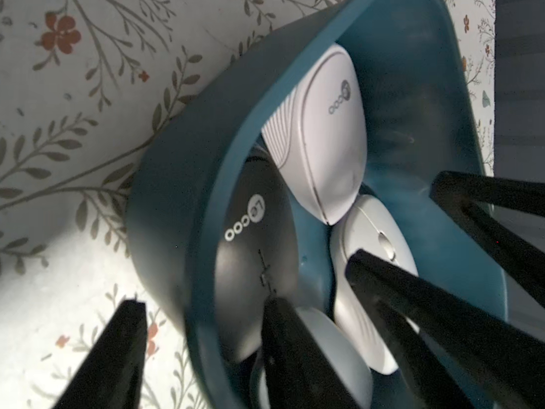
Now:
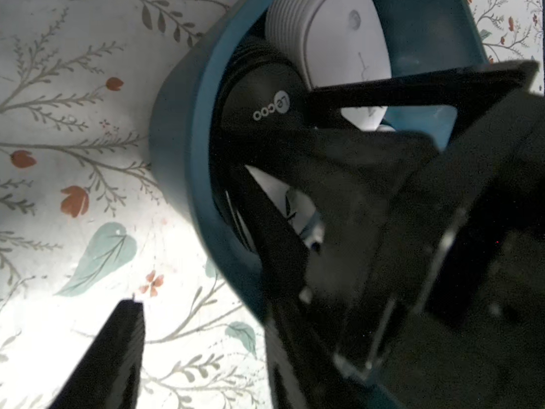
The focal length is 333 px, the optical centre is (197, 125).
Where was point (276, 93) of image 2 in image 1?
moved
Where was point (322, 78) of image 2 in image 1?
moved
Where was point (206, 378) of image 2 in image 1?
out of view
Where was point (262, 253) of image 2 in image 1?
moved
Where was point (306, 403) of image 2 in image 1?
on the gripper
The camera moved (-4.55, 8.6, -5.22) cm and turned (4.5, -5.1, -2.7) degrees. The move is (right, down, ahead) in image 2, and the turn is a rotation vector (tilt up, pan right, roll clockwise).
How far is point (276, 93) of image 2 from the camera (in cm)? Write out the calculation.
Match in image 1: it moved, so can't triangulate
Estimated depth ~ 13.7 cm
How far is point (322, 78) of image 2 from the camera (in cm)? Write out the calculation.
Match in image 1: it moved, so can't triangulate
Estimated depth ~ 15.0 cm
